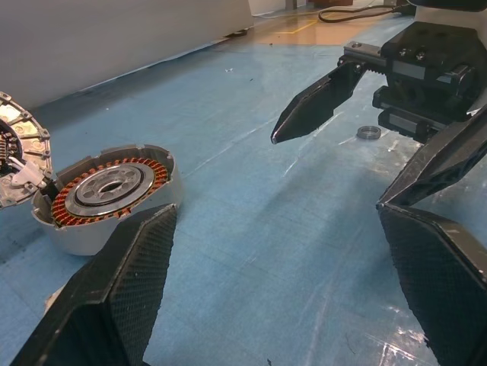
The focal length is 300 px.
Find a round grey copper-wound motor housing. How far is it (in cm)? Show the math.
Location: (84, 239)
Edges: (45, 231), (173, 157)
Apparent span = sqrt((173 - 45)^2 + (231 - 157)^2) = 148 px
Physical span: about 9.0 cm
Depth = focal length * physical span / apparent span = 300 * 9.0 / 148 = 18.2 cm
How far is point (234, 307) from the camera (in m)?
0.147
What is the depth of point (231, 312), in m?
0.145
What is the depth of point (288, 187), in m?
0.219
